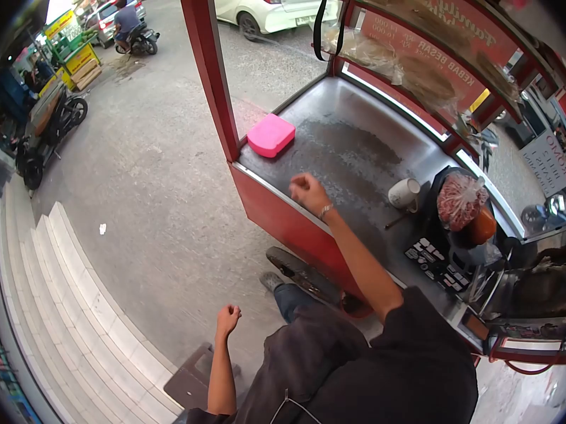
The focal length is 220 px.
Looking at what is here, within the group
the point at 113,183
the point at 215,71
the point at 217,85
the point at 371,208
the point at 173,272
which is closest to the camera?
the point at 215,71

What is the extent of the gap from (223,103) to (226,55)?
9.850ft

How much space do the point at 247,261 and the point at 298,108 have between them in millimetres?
1118

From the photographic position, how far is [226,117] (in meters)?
0.515

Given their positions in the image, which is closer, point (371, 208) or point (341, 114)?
point (371, 208)

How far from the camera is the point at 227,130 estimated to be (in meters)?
0.567

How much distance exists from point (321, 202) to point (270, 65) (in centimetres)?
282.9

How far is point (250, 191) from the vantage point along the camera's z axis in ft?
2.789

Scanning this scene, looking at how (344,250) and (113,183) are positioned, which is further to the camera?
(113,183)

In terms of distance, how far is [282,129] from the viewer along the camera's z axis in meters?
0.694

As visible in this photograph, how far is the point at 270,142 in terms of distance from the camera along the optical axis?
675 millimetres

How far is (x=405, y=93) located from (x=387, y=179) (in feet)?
1.038

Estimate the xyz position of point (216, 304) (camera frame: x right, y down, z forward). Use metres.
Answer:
(-0.487, 0.672, 1.430)

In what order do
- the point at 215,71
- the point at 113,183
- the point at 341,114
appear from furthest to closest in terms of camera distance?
the point at 113,183 → the point at 341,114 → the point at 215,71

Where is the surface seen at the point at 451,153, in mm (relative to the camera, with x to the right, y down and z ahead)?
(792, -288, 774)

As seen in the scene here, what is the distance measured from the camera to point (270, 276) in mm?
1432

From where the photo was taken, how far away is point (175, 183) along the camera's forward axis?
5.723ft

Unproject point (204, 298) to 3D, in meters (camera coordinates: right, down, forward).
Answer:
(-0.578, 0.630, 1.437)

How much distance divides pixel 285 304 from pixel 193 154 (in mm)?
1615

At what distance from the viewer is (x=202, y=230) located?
1.607m

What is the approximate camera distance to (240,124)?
2062mm

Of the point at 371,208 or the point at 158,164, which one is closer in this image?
the point at 371,208

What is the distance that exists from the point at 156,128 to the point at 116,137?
0.593 m
